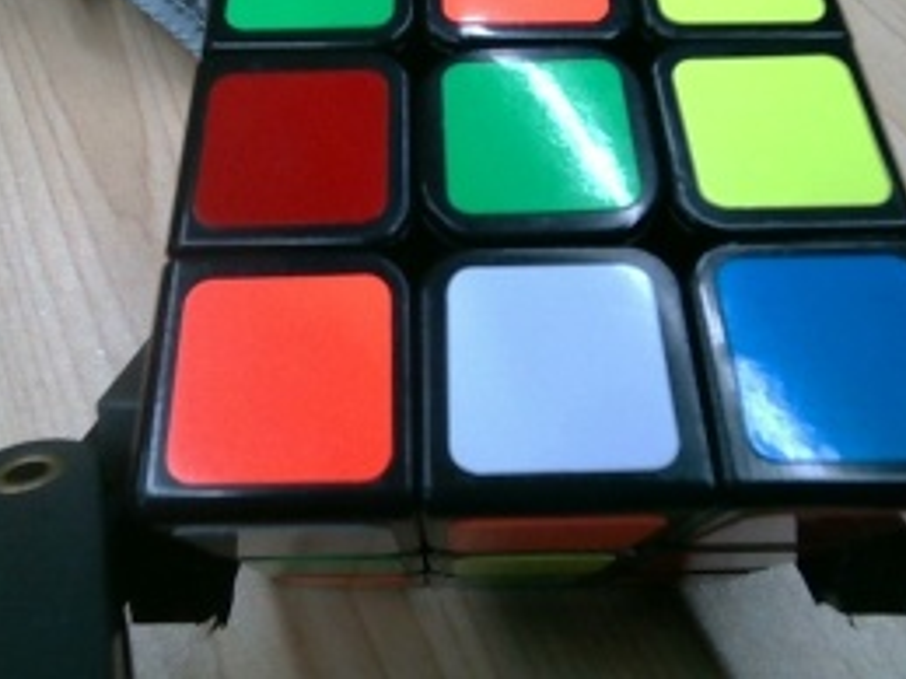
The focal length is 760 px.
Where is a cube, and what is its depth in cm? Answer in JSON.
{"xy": [547, 190], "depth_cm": 6.7}
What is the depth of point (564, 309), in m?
0.06
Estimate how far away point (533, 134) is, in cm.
7.0
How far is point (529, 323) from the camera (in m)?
0.06
